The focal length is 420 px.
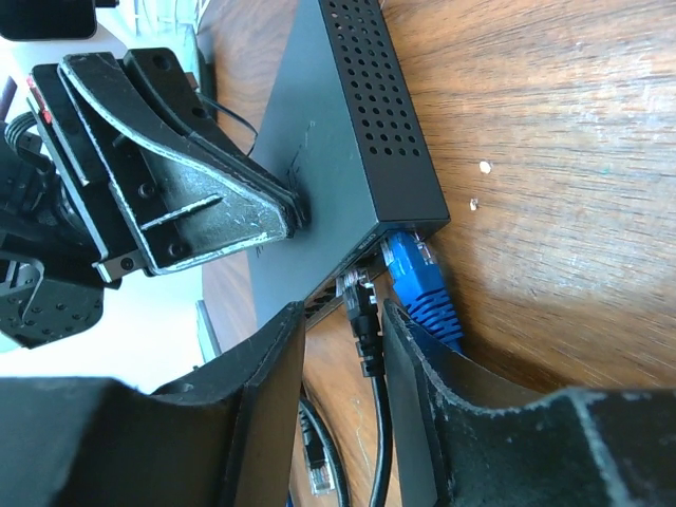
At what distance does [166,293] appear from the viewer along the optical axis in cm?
75.1

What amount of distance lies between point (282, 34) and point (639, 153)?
0.773ft

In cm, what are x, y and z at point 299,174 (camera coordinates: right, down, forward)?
(-1.9, -3.4, 16.7)

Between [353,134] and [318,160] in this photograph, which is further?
[318,160]

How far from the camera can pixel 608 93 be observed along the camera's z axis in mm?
80

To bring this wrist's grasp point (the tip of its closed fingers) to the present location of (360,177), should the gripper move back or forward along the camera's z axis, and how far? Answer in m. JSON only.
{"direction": "back", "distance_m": 0.029}

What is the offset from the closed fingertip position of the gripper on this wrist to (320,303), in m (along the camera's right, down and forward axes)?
(-0.010, 0.001, 0.030)

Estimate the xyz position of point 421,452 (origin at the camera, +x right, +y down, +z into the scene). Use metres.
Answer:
(0.013, 0.034, 0.073)

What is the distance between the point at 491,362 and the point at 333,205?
0.226 ft

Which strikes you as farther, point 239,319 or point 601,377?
point 239,319

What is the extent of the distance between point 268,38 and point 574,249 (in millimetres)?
265

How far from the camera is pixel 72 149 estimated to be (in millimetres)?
176

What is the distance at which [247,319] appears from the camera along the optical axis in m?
0.396

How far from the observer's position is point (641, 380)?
0.257 ft

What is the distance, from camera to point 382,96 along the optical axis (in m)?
0.132

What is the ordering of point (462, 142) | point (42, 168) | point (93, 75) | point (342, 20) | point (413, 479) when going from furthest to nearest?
point (42, 168), point (93, 75), point (342, 20), point (462, 142), point (413, 479)

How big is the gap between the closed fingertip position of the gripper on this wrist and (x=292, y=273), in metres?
0.042

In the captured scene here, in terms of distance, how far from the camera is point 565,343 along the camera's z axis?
0.092 metres

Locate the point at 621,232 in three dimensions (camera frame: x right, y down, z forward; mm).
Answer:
(53, -5, 80)

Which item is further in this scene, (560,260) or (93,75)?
(93,75)

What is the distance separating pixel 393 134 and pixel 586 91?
0.056m

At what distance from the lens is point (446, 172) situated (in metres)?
0.125

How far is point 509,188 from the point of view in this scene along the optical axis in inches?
4.10

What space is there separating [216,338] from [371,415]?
1.670 feet

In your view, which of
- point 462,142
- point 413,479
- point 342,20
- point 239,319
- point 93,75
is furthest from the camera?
point 239,319

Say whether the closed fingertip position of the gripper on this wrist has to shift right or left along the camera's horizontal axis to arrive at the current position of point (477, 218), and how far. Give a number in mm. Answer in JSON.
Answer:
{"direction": "right", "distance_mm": 38}

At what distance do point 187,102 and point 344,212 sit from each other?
0.357ft
